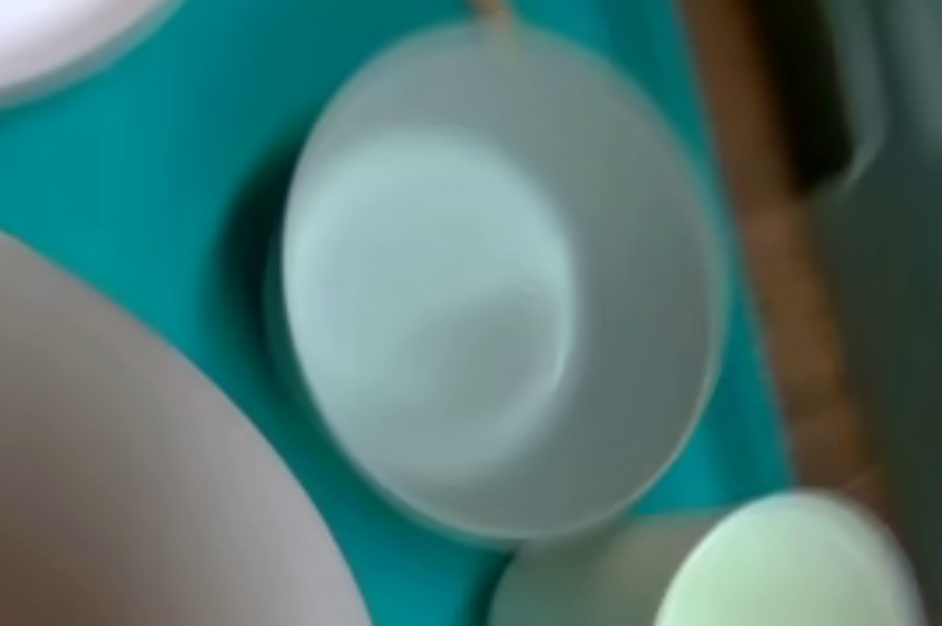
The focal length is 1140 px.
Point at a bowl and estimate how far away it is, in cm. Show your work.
Position in the image: (499, 246)
Edges: (341, 442), (663, 121)
Apparent size = sqrt((663 - 341)**2 + (442 - 121)**2) = 455 px
Real size ~ 11.7 cm
Depth = focal length * real size / apparent size = 1140 * 11.7 / 455 = 29.3 cm
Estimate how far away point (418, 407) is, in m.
0.302
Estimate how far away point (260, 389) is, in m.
0.289
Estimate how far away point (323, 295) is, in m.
0.289
